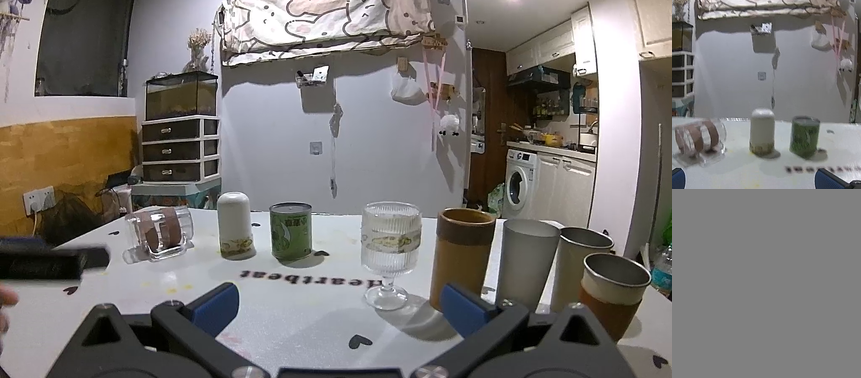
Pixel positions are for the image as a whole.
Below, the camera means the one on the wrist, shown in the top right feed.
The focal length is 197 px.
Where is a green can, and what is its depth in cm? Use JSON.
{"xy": [804, 136], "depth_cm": 45.4}
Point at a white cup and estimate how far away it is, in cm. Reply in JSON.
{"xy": [762, 131], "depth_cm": 47.1}
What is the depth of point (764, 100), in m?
1.323
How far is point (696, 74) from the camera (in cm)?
130.1
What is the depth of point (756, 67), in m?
1.262
